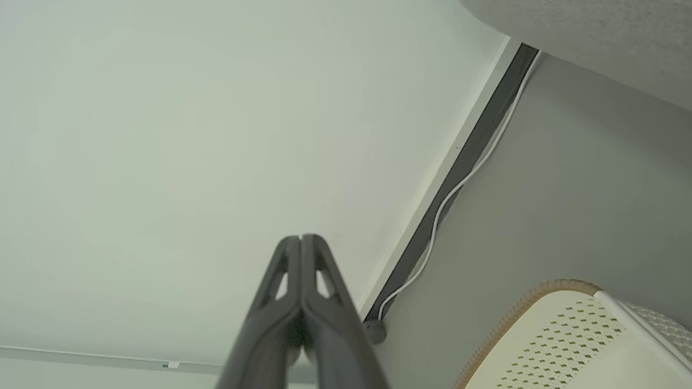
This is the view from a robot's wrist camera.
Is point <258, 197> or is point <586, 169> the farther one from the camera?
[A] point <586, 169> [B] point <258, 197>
[B]
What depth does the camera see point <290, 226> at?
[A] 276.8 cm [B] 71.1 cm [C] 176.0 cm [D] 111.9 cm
[B]
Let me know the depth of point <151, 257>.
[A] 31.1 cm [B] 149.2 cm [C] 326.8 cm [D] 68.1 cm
[D]
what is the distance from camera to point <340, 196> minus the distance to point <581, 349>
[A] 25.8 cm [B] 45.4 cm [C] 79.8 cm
[A]
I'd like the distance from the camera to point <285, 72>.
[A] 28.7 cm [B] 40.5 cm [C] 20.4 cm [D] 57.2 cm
[D]
